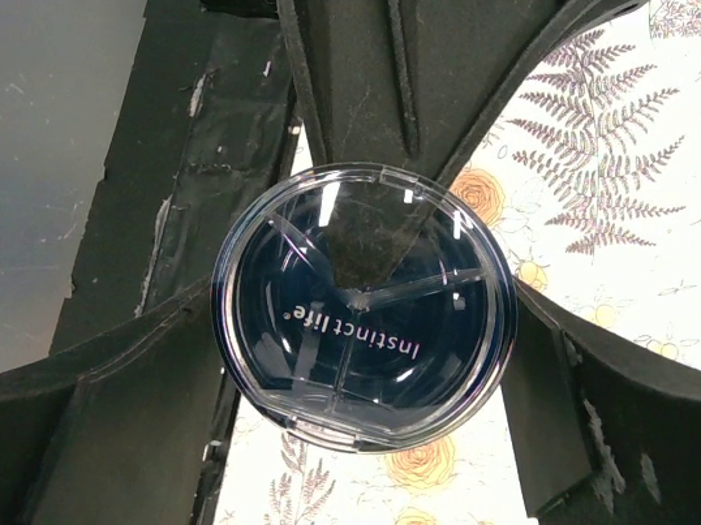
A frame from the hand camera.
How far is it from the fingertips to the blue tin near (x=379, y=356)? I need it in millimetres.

30 mm.

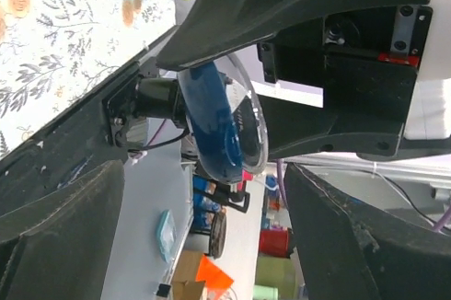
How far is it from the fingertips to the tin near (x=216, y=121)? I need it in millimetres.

22 mm.

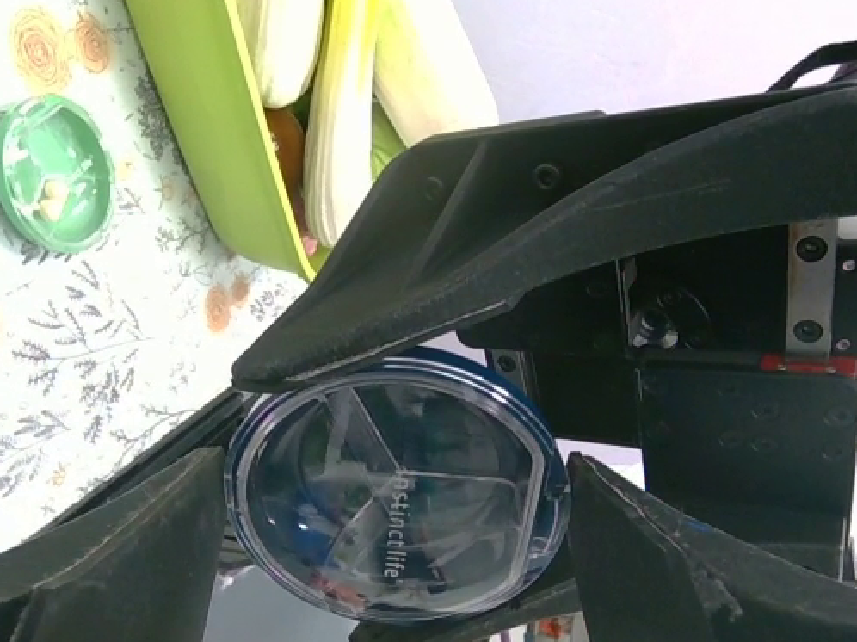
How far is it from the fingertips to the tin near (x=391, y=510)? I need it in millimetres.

9 mm.

